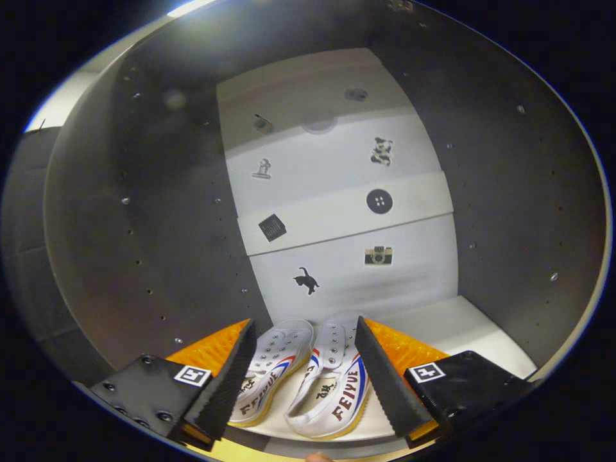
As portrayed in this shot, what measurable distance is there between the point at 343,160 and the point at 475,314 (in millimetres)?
313

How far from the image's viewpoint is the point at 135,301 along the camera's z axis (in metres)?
0.12

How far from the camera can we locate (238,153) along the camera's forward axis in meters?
0.31

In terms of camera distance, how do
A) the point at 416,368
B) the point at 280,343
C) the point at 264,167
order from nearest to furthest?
the point at 416,368
the point at 280,343
the point at 264,167

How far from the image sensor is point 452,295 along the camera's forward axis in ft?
0.86

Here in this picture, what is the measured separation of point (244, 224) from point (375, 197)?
0.653ft

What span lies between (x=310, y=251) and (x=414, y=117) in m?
0.30

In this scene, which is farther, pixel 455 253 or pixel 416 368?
pixel 455 253

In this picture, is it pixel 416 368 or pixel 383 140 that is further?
pixel 383 140

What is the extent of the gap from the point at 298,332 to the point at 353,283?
0.365ft

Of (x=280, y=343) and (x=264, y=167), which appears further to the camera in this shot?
(x=264, y=167)

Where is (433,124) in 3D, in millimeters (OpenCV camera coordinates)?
(179, -179, 226)

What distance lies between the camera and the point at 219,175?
11.60 inches

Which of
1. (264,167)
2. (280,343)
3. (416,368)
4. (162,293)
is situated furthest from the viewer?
(264,167)

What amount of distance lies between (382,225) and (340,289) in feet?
0.39

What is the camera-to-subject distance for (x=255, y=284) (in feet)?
1.03

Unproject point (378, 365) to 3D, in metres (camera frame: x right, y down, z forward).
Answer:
(0.038, 0.082, 0.086)

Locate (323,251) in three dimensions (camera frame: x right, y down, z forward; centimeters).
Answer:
(2.2, 3.2, 29.2)

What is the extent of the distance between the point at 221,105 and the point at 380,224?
384 millimetres

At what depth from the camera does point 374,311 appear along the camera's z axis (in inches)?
11.23

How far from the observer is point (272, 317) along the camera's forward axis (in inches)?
12.38

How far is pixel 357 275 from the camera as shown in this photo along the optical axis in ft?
0.94

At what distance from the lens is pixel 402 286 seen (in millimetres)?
276
